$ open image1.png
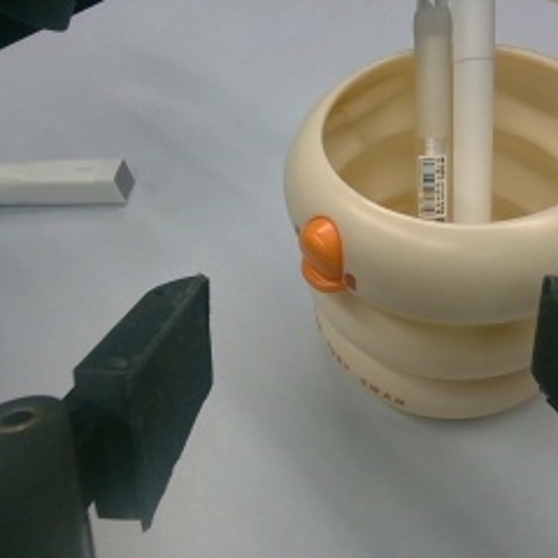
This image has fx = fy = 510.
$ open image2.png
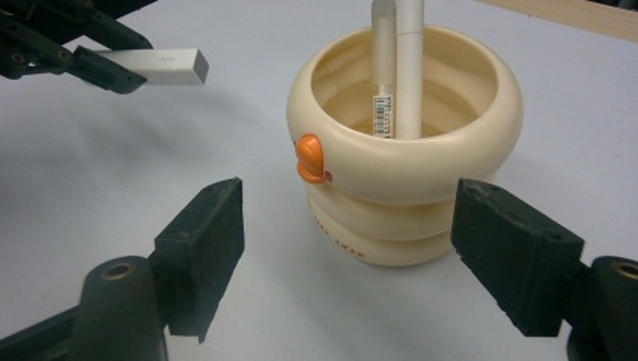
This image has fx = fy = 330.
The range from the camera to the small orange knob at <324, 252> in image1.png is 5.1 inches.
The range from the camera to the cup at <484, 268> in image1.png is 4.6 inches.
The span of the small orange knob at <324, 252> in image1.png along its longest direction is 0.8 inches.
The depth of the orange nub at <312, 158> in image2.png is 5.1 inches.
